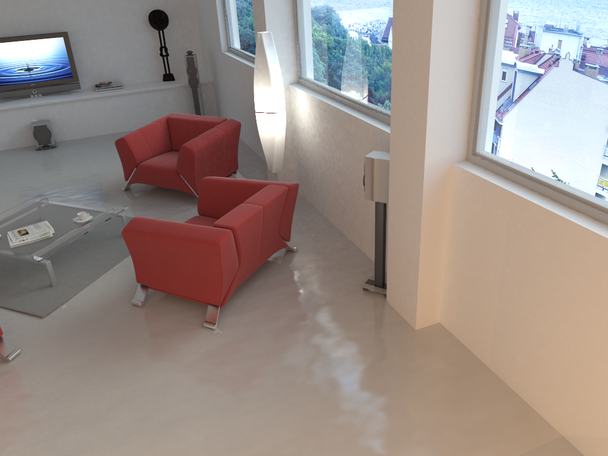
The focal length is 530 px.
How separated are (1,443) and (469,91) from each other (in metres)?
3.35

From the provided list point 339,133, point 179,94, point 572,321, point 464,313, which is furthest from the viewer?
point 179,94

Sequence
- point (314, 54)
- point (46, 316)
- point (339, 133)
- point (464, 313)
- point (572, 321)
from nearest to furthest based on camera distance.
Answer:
point (572, 321)
point (464, 313)
point (46, 316)
point (339, 133)
point (314, 54)

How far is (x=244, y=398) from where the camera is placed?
3196mm

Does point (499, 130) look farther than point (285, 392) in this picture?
No

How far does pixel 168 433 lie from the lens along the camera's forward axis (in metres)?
2.99

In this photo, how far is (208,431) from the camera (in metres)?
2.99

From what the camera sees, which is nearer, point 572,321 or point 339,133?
point 572,321

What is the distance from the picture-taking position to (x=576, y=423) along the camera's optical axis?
2714 millimetres

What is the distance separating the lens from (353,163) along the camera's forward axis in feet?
14.8

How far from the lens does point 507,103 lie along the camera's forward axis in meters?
2.85

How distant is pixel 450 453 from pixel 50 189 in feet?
18.5

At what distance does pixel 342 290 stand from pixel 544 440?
1802mm

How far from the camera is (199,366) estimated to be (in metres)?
3.48

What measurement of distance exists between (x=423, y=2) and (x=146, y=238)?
2.42 m

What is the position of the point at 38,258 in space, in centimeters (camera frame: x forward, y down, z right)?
(431, 25, -217)

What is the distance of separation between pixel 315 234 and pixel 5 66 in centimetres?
603

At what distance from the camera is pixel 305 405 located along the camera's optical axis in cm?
312

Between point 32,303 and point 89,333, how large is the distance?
0.74 meters

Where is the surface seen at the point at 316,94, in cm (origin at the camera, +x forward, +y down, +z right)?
(505, -128, 12)

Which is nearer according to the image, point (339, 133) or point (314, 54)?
point (339, 133)

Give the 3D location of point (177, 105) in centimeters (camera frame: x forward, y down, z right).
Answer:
(884, -205, -213)

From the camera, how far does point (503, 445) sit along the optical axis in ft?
9.17
